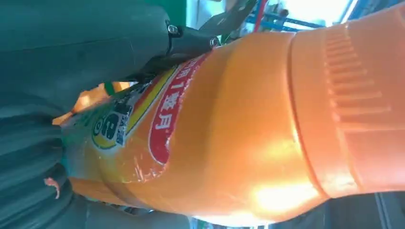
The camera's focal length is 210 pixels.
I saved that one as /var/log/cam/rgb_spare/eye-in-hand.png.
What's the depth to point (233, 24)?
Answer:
76.9 centimeters
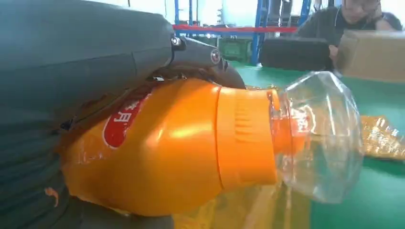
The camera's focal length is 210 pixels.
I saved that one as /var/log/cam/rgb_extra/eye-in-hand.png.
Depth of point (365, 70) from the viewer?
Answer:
58.4 centimeters
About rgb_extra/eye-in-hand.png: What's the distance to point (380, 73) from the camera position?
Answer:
57.1 centimeters
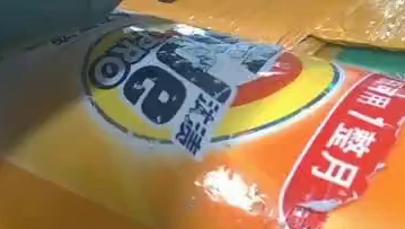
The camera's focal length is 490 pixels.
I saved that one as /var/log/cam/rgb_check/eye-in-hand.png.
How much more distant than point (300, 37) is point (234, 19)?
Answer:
4.6 centimeters
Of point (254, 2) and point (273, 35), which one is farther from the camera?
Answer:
point (254, 2)
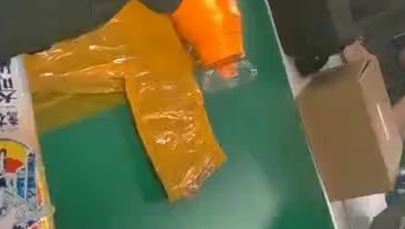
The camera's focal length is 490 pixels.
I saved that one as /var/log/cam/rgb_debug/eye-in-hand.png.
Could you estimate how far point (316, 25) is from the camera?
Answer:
84.8 centimeters
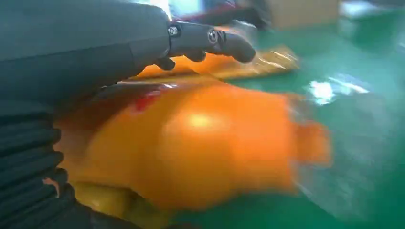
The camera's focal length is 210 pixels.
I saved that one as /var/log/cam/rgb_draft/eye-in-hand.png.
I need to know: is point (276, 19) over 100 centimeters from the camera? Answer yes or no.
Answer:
no
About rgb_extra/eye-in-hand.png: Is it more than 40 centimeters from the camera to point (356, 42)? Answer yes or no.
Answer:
yes
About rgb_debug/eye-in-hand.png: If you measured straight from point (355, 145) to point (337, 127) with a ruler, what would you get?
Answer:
4.5 centimeters
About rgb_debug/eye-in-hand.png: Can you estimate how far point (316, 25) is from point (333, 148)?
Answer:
22.2 centimeters
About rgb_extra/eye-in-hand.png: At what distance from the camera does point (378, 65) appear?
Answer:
56.9 centimeters
